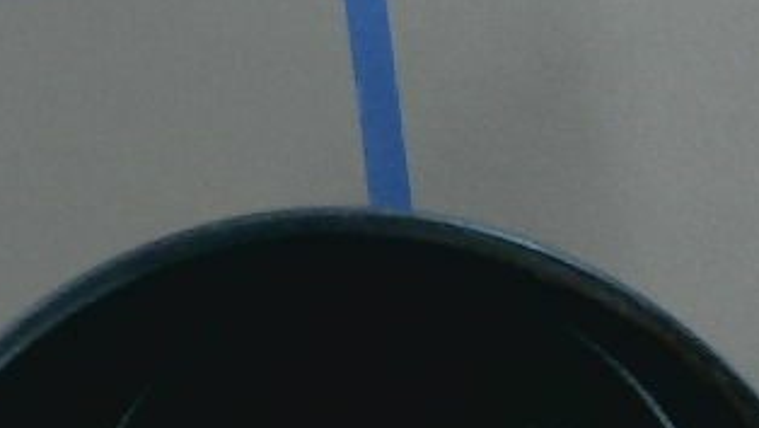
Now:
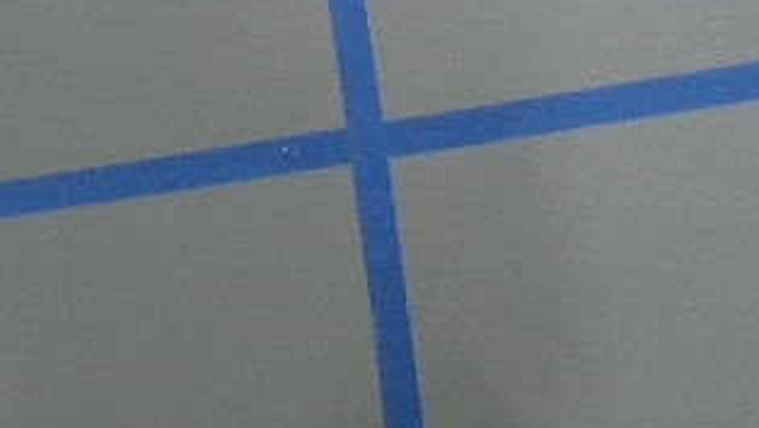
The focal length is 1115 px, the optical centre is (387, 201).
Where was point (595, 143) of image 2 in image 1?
out of view
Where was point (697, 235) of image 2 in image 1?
[719, 0]
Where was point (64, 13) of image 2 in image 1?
out of view
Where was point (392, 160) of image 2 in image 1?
out of view
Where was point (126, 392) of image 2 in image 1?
[82, 174]
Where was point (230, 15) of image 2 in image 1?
out of view
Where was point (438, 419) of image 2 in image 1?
[428, 202]
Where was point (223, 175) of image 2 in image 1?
out of view
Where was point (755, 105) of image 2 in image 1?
out of view
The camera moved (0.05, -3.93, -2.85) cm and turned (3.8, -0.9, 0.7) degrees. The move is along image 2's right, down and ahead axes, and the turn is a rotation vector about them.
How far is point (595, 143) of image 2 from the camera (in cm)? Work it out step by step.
In image 1: out of view, so can't triangulate
Estimated depth ≈ 29.3 cm
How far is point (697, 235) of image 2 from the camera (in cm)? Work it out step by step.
In image 1: (719, 0)
Lens distortion: small
Without the rotation = (719, 0) rotated by (-3.8, 0.9, -0.7) degrees = (733, 71)
Disparity in y = 71 - 235 = -164 px
Pixels from centre = 71 - 201 = -130 px
Depth = (focal length × move down - pixels from centre × move ahead) / disparity = (1115 × (-3.93) - (-130) × (-2.85)) / (-164) = (-4381.95 - 370.5) / (-164) = -4752.45 / (-164) = 29.0 cm
